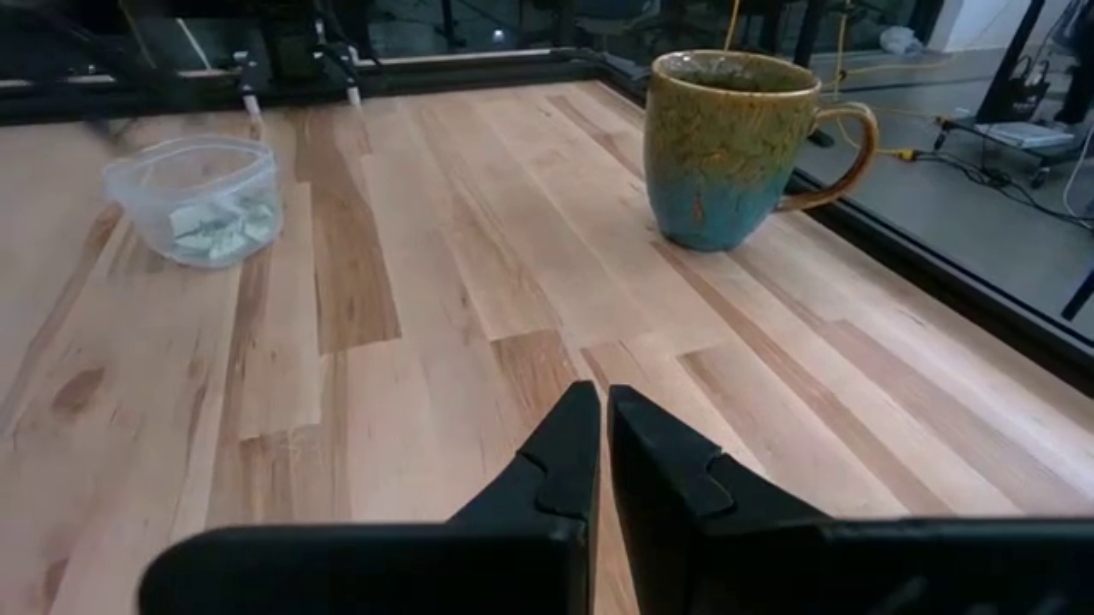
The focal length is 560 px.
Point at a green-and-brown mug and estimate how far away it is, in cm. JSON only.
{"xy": [737, 146], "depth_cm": 32.1}
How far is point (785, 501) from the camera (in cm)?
6.2
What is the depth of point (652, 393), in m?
0.276
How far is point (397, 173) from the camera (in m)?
0.477
